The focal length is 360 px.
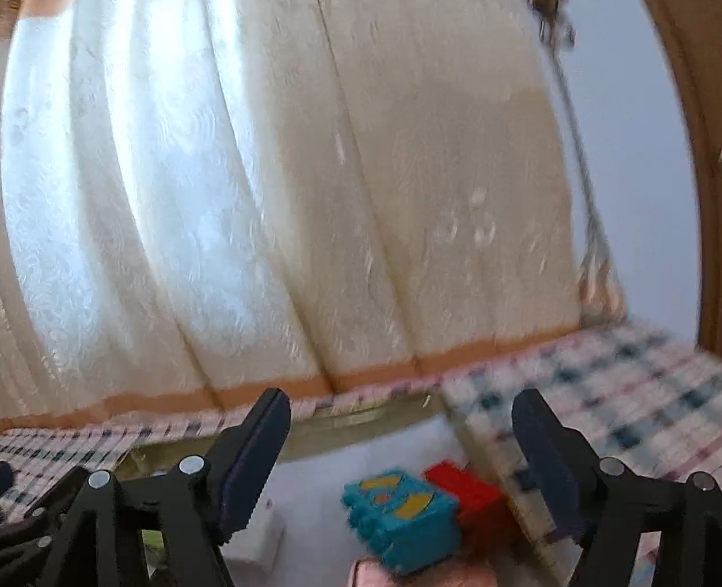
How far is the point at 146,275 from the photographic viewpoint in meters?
0.351

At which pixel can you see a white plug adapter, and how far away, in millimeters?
(257, 541), 172 millimeters

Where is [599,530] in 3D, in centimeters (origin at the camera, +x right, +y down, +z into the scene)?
(4.4, 4.6, 4.5)

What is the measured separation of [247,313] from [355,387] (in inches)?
5.68

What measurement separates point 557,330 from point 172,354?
18.10 inches

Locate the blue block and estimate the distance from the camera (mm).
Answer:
(402,520), 144 mm

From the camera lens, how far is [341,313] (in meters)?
0.366

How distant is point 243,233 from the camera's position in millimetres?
332

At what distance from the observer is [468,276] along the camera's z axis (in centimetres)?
34.4

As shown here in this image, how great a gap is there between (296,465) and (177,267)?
0.240 metres

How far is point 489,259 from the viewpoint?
0.340 meters

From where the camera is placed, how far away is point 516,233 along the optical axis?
0.331 meters

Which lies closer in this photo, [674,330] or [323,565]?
[323,565]

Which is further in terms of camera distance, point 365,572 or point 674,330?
point 674,330

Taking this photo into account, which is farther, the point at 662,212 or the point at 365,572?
the point at 662,212

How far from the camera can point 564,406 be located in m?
0.259

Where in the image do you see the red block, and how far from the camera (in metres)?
[470,495], 0.150 metres

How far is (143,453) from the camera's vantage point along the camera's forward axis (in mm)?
256

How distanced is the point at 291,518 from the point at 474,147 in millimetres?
350

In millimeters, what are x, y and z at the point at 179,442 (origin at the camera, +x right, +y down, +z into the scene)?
(-164, 129, 263)
